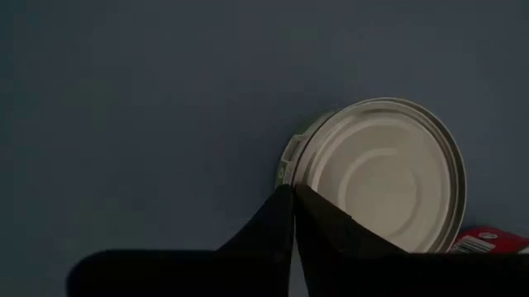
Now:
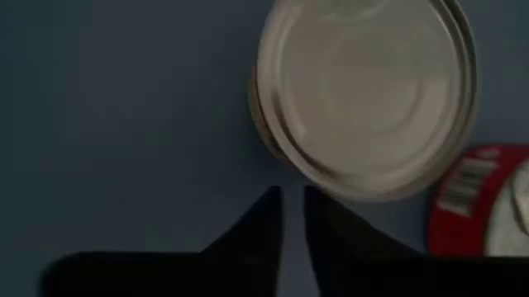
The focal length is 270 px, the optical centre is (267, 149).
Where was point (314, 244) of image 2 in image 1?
on the gripper
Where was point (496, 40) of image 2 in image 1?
out of view
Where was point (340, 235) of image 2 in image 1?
on the gripper
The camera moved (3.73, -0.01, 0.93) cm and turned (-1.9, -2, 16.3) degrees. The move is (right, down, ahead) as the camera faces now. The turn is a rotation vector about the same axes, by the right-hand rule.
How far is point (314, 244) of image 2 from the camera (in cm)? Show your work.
In image 1: it moves with the camera, so can't triangulate
Depth ≈ 8.7 cm
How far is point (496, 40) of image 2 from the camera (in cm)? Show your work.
In image 1: out of view, so can't triangulate
Depth ≈ 13.6 cm
